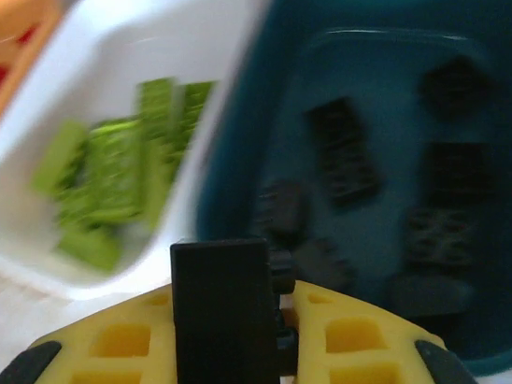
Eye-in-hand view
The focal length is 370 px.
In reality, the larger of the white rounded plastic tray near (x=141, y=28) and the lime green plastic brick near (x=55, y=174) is the white rounded plastic tray.
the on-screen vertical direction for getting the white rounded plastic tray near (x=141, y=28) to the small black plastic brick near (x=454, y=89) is down
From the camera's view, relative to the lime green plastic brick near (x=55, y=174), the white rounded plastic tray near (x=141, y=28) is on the right.
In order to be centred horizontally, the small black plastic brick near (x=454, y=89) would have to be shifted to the left.
